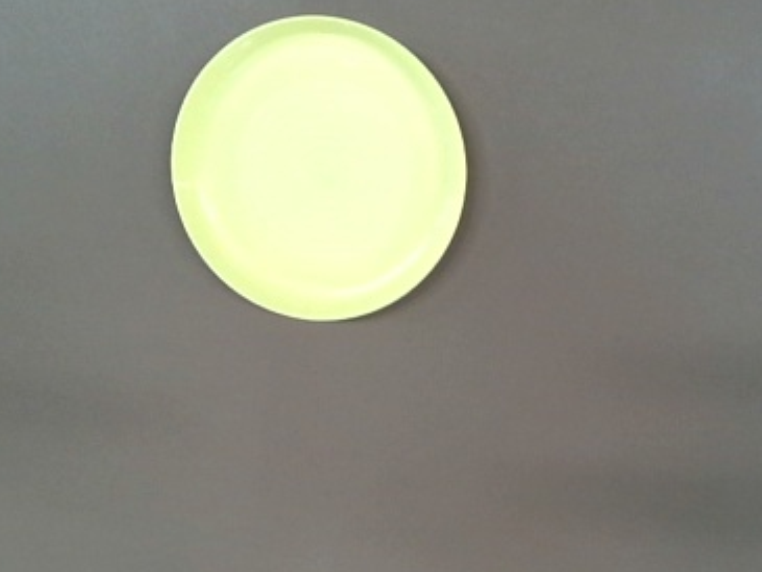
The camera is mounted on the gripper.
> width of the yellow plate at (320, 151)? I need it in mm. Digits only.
184
